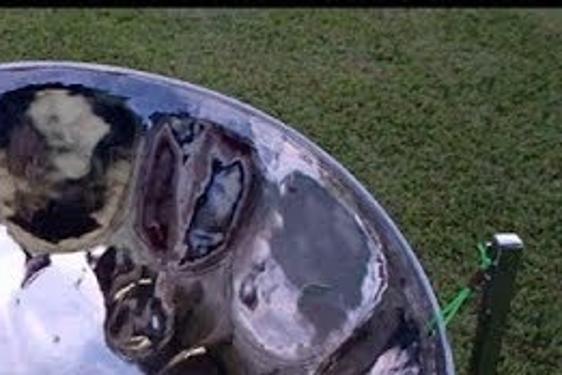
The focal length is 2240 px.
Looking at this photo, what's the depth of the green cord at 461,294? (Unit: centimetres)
The green cord at 461,294 sits about 162.6cm away.
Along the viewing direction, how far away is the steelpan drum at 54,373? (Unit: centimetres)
173.9cm or so.
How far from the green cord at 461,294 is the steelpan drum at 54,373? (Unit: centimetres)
My estimate is 32.2cm.
